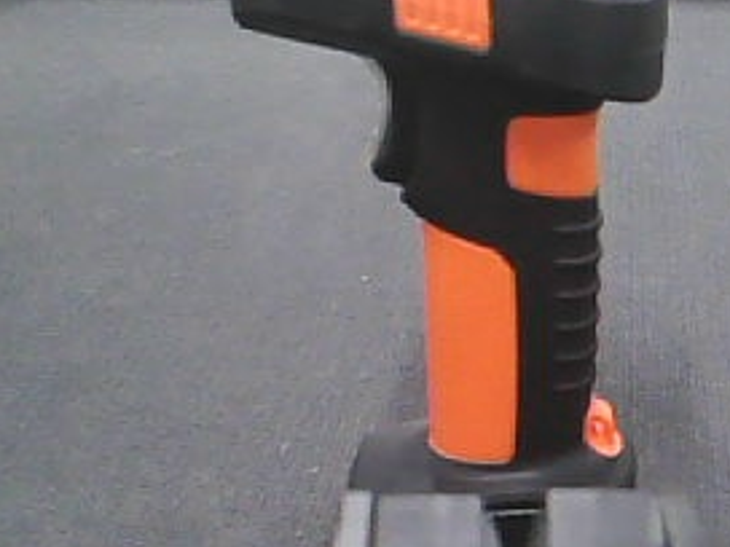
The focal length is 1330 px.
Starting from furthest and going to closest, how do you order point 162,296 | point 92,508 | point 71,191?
point 71,191 > point 162,296 > point 92,508

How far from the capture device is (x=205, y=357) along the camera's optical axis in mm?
466

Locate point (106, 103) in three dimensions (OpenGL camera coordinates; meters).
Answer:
(-0.140, 0.093, -0.734)

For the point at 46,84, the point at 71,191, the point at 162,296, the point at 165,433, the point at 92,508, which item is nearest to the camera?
the point at 92,508

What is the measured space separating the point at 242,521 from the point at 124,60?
19.01 inches

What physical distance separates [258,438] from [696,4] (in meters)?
0.567

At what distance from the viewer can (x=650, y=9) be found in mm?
279

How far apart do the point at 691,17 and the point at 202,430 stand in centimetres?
53.9

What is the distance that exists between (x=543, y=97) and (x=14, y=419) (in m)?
0.226

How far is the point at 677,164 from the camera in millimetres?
610

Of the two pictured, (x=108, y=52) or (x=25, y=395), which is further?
(x=108, y=52)

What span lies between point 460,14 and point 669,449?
0.588 feet

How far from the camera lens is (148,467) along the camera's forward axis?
406 millimetres

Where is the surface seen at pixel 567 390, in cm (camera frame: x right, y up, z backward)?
(5.1, -3.0, -33.3)

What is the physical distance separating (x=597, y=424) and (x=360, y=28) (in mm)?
133

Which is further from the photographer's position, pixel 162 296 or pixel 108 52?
pixel 108 52

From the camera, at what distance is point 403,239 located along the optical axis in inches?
21.58

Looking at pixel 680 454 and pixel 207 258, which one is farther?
pixel 207 258

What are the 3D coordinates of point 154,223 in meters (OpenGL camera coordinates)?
(-0.090, 0.022, -0.579)

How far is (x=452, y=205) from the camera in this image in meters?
0.312

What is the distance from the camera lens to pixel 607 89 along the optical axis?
0.927ft

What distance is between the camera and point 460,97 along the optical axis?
297mm

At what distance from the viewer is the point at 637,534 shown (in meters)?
0.102
